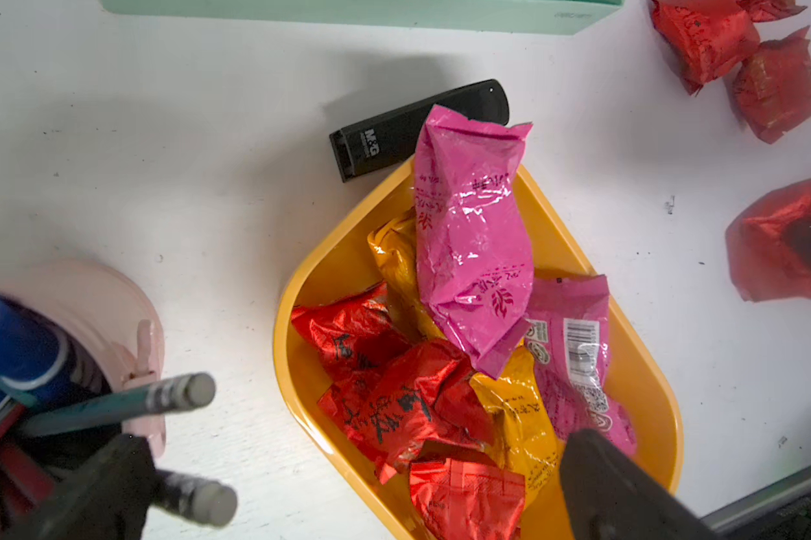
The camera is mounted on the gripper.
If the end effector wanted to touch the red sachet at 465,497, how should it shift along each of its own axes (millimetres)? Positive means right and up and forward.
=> [50, -123, 65]
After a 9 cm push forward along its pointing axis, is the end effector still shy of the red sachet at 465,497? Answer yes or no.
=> No.
